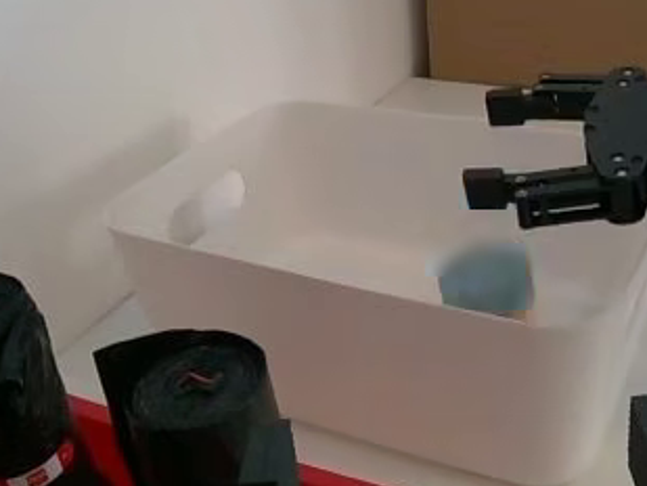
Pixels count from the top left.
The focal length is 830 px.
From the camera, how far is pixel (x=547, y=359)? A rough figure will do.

Approximately 0.36 m.

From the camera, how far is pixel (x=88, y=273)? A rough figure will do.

Approximately 0.59 m.

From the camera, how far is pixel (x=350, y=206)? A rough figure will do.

Approximately 0.62 m.

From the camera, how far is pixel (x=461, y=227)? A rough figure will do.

Approximately 0.58 m.

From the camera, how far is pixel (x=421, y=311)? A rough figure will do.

Approximately 0.38 m.

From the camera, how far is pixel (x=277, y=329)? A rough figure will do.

Approximately 0.44 m.

